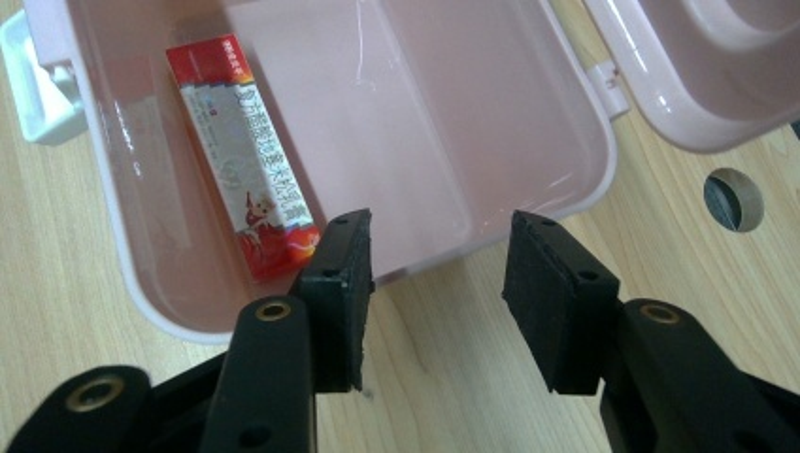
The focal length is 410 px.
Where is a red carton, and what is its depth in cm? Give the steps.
Location: (250, 157)
Endpoints: (212, 167), (277, 141)
Span in the image = √((277 - 212)² + (167 - 141)²) = 70 px
True span ≈ 3.7 cm
Distance = focal length × true span / span in the image = 410 × 3.7 / 70 = 21.7 cm
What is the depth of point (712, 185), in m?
0.312
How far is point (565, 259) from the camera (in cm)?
8.0
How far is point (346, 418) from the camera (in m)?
0.224
